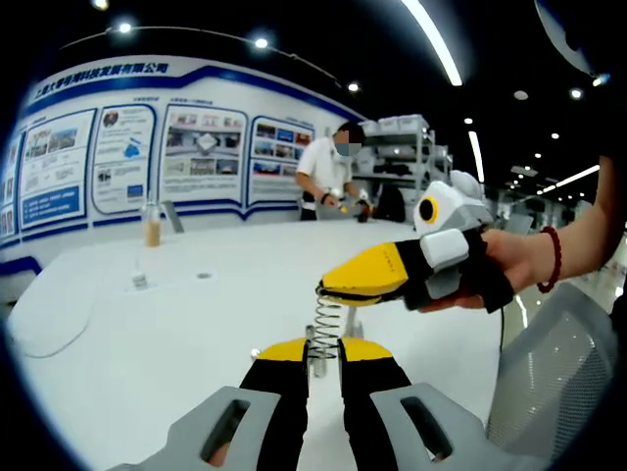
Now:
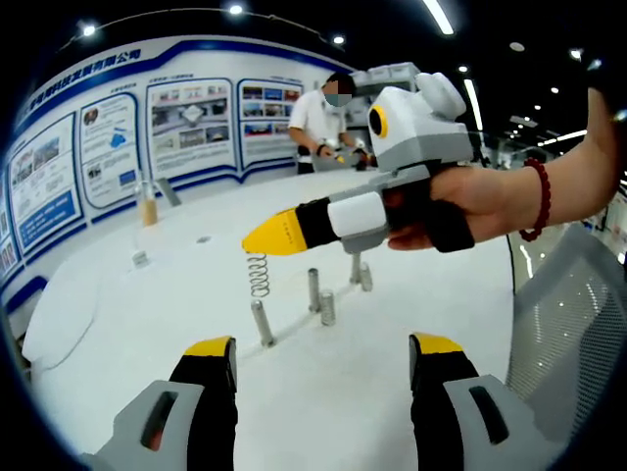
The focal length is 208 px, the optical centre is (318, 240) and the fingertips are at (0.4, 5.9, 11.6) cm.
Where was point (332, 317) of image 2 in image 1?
[323, 370]
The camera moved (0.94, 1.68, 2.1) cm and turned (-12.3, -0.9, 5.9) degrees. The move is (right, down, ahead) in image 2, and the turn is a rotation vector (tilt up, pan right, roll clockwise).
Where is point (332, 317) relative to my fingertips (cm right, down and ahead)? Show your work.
Same point in image 1: (323, 370)
Lens distortion: too large to triangulate
Depth ≈ 22.9 cm
Right of the camera ≈ 1.6 cm
Down from the camera ≈ 8.9 cm
From the fingertips = (right, down, depth) - fingertips = (1.6, 8.9, 22.9) - (0.4, 5.9, 11.6) = (1.2, 3.0, 11.3) cm
Would closing now pinch that exact spot? no
